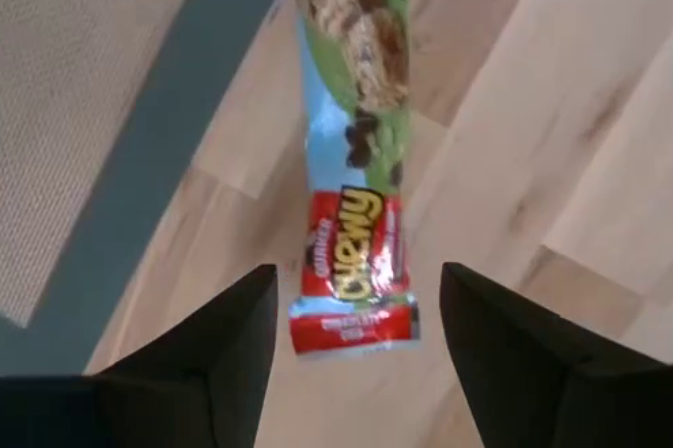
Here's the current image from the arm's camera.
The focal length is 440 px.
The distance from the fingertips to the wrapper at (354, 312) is 2.5 centimetres.
